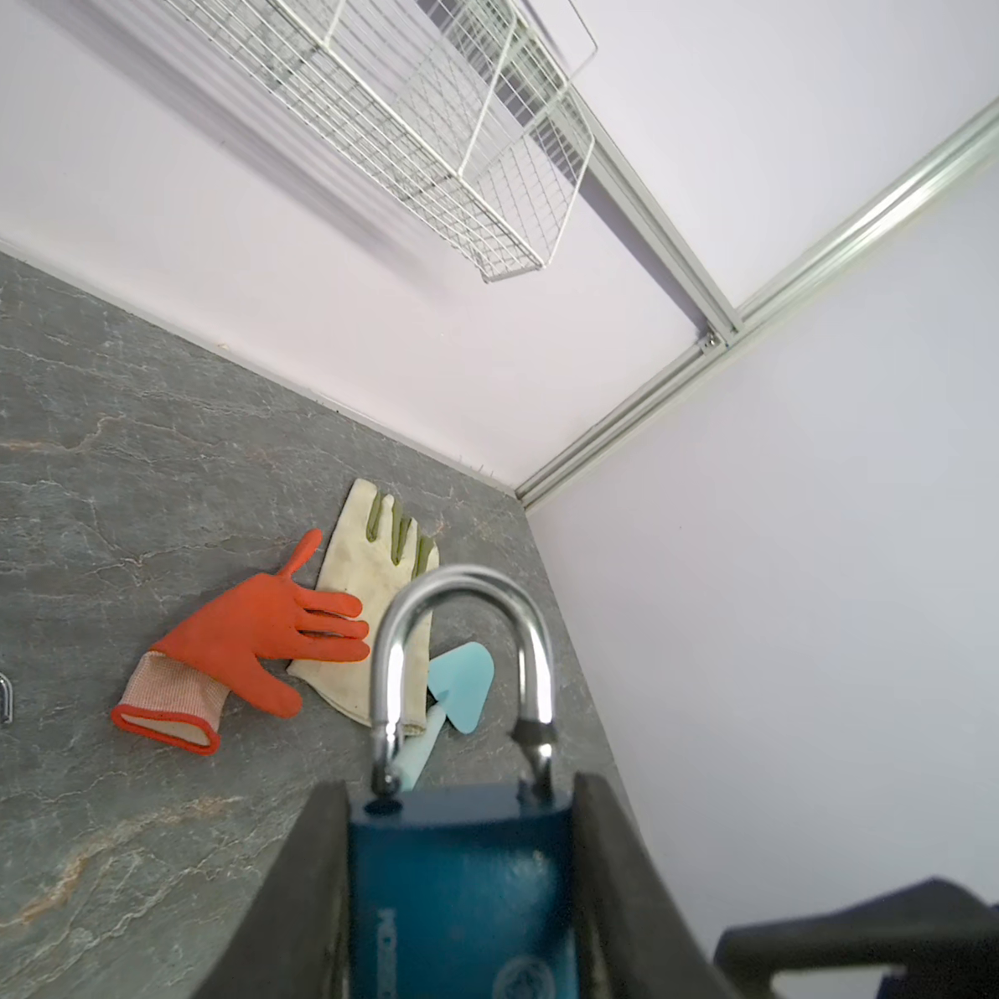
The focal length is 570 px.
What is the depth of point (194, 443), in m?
0.50
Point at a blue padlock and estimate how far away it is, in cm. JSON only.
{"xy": [458, 856], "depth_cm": 7.9}
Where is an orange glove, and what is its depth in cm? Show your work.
Position in the image: (273, 619)
Edge pixels: (145, 735), (343, 593)
Size in the image = √((343 - 145)² + (735 - 593)²) = 244 px
True size ≈ 17.3 cm
Depth = focal length × true size / size in the image = 570 × 17.3 / 244 = 40.4 cm
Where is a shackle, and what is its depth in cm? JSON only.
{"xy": [452, 581], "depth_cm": 9.8}
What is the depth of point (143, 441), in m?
0.47
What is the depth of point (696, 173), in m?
0.60
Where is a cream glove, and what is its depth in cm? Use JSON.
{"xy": [380, 553], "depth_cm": 57.7}
